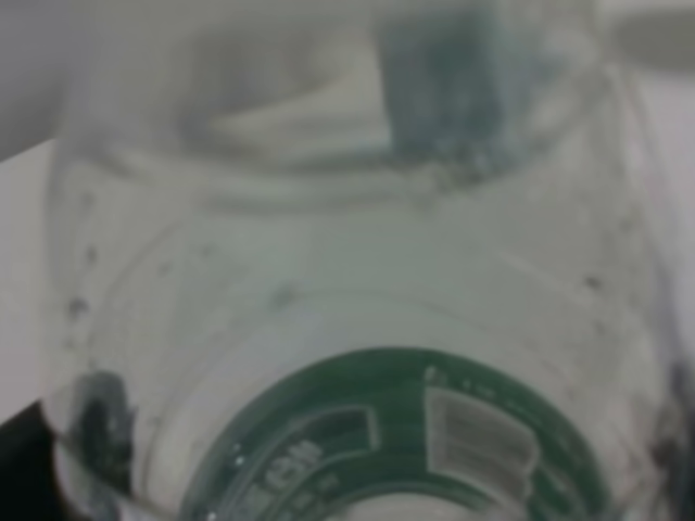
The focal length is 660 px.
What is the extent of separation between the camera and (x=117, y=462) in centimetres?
11.7

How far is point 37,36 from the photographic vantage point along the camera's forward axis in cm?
35.3

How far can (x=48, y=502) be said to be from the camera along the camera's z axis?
0.312 feet

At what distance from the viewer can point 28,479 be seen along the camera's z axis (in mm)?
90

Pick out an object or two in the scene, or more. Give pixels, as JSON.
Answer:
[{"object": "bottle", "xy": [359, 326]}]

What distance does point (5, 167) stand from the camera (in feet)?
0.88

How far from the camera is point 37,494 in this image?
92 millimetres

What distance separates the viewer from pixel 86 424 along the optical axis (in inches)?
4.29

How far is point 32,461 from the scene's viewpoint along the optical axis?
91 millimetres
